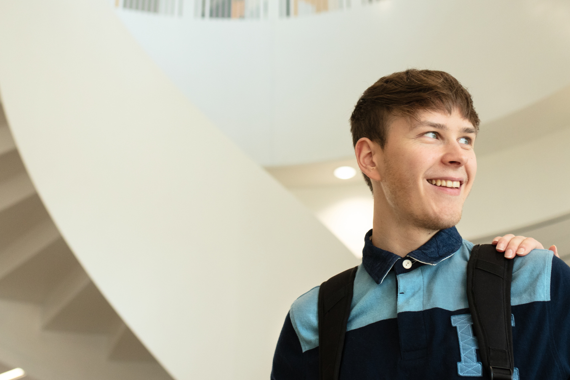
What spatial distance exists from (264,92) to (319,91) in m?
0.55

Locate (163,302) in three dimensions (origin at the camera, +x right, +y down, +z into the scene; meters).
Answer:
(-0.70, 0.65, 4.86)

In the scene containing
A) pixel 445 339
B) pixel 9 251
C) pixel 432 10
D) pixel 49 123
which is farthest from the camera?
pixel 432 10

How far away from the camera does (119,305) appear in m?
4.68

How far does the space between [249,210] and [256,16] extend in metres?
3.21

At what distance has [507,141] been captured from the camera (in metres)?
6.84

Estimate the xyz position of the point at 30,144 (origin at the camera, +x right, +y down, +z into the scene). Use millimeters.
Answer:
(-1353, -249, 4454)

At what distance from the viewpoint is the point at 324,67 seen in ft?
24.9

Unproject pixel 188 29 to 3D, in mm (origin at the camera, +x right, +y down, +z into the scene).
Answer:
(-941, -1573, 7989)

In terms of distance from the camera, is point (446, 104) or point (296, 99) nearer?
point (446, 104)

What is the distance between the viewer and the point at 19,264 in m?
5.38

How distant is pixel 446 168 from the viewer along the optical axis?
4.70ft

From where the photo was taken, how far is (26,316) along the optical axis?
5.92 metres

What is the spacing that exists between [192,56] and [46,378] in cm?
334

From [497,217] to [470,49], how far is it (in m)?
1.43

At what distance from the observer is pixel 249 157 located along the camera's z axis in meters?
5.55

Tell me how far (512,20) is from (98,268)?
3816 millimetres

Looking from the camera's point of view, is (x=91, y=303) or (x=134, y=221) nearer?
(x=134, y=221)

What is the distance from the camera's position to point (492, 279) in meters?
1.33

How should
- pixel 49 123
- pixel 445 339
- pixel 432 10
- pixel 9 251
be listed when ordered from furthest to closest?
1. pixel 432 10
2. pixel 9 251
3. pixel 49 123
4. pixel 445 339

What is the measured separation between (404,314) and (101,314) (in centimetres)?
487

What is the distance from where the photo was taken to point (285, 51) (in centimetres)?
782
